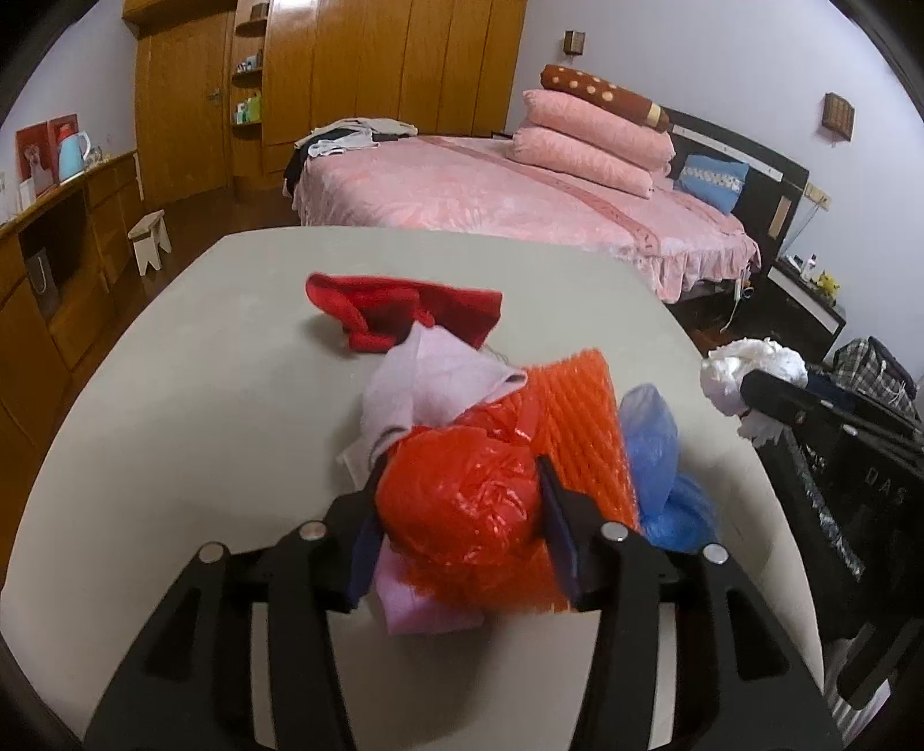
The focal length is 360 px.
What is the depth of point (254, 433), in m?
0.181
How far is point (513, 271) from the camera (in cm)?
36.2
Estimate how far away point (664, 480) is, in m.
0.127
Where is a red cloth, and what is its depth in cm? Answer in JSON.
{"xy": [376, 311], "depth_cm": 21.6}
